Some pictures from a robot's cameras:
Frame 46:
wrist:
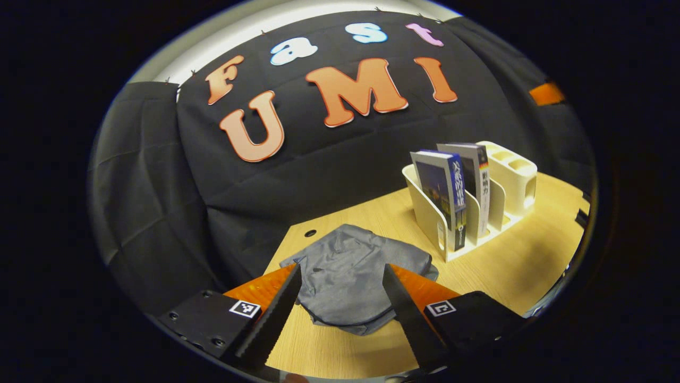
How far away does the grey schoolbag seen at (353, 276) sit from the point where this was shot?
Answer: 13.8 inches.
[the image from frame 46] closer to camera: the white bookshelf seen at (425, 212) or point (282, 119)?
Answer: The white bookshelf seen at (425, 212).
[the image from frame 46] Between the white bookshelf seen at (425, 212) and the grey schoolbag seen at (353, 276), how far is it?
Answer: 9.7 inches.
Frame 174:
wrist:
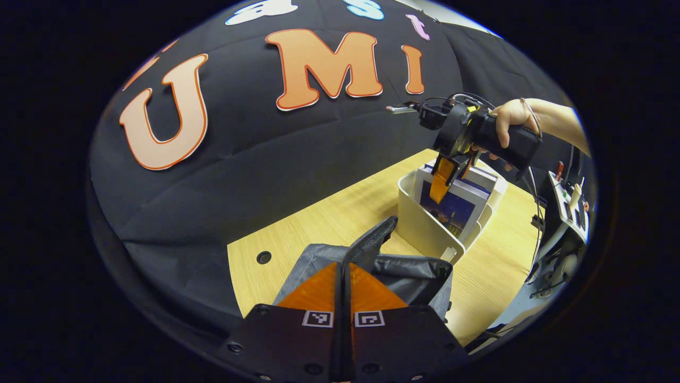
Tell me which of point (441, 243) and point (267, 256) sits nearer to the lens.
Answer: Point (441, 243).
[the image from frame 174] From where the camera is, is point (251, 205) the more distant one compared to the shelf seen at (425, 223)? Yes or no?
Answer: Yes.
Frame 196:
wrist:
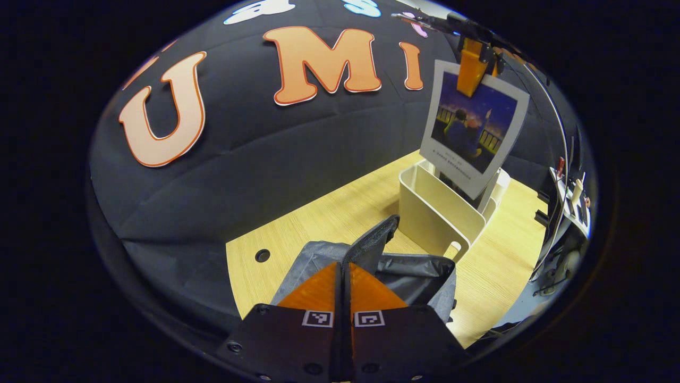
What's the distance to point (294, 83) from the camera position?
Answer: 13.4 inches.
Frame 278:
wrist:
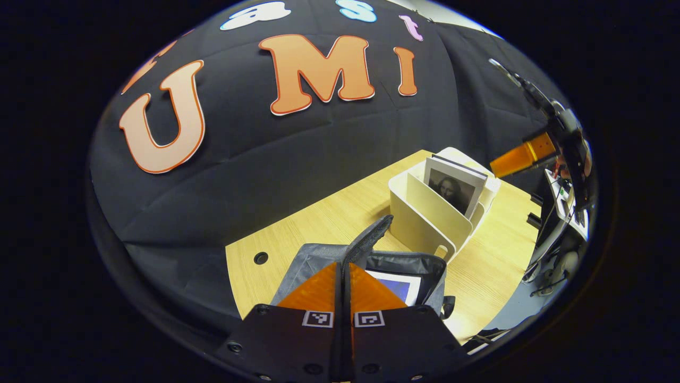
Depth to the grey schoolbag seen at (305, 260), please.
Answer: 17.7 inches.
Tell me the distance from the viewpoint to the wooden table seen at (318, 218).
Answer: 25.0 inches.
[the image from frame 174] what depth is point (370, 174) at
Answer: 30.3 inches.
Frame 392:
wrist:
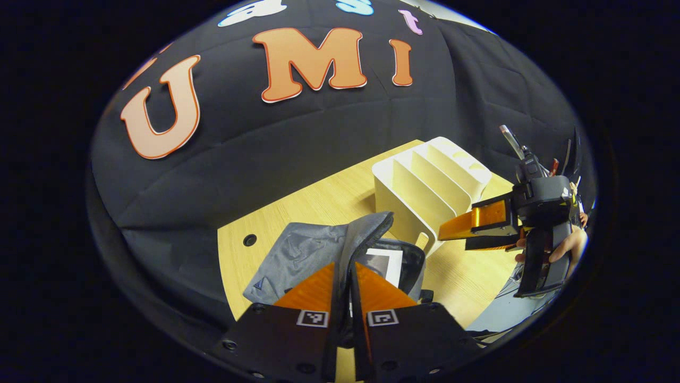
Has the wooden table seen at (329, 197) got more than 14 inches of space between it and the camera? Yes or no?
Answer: Yes.
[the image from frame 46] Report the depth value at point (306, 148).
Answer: 26.9 inches.
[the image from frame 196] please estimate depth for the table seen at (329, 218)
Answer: 23.2 inches.
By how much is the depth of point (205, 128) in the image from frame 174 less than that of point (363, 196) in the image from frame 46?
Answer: 20.3 inches.
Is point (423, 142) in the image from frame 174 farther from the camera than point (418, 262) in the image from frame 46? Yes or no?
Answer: Yes.
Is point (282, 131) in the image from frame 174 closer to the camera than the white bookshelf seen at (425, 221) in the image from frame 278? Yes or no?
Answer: No.
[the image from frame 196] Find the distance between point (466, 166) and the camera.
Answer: 9.6 inches.
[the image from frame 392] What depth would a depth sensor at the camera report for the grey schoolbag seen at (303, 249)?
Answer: 17.5 inches.
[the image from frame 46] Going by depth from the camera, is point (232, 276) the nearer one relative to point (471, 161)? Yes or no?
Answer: No.
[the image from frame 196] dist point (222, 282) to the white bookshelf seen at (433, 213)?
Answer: 31.2 inches.
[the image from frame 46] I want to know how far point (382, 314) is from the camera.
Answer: 8.8 inches.
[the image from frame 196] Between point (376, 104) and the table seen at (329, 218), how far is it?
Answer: 20.1 inches.
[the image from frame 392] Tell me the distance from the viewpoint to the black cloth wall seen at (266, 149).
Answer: 19.6 inches.
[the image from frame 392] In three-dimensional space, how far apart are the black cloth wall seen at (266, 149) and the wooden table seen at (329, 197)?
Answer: 12.3 inches.
